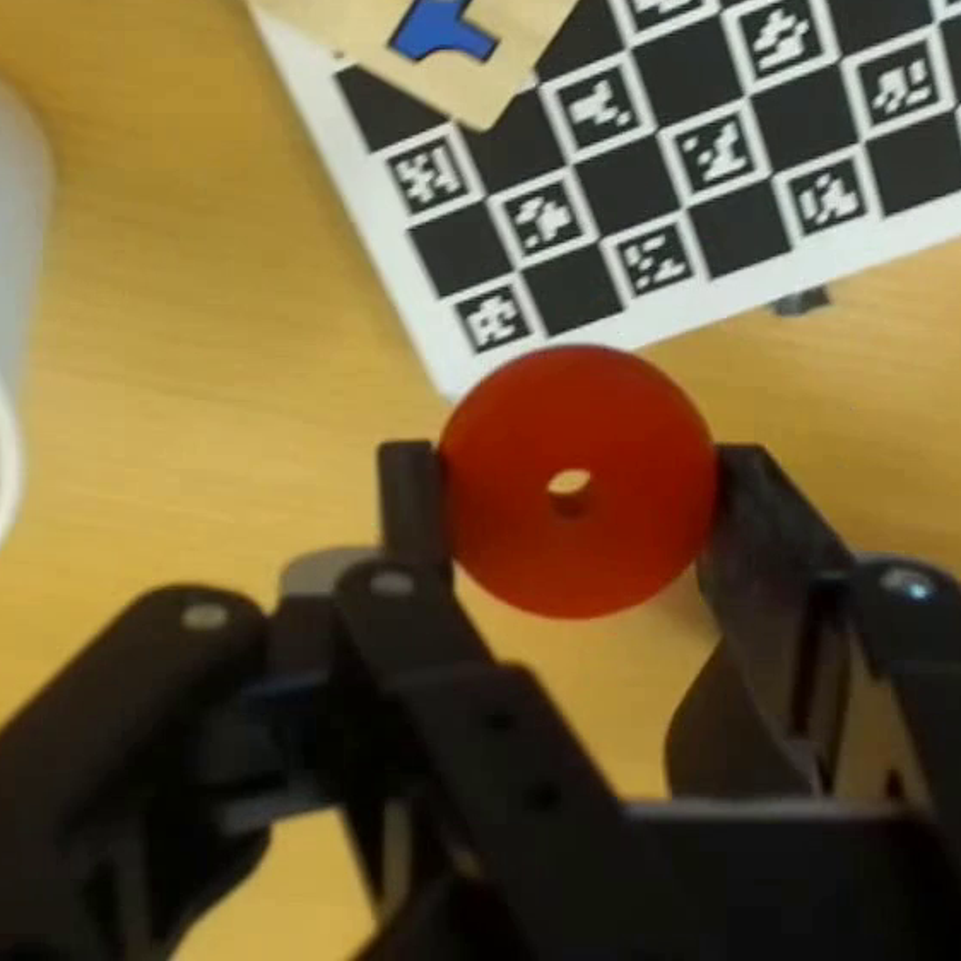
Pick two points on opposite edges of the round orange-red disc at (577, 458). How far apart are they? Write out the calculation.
Actual size ≈ 3.4 cm
Endpoints: (566, 347), (593, 616)
Size in the image = sqrt((593 - 566)^2 + (616 - 347)^2) = 270 px
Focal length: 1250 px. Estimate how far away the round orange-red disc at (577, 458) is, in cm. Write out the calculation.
Depth = focal length * actual size / size in the image = 1250 * 3.4 / 270 = 15.7 cm
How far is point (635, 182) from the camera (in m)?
0.279
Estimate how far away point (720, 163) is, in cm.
27.6
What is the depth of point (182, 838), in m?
0.117
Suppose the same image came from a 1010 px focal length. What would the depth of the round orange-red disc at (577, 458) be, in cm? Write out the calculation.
Depth = focal length * actual size / size in the image = 1010 * 3.4 / 270 = 12.7 cm
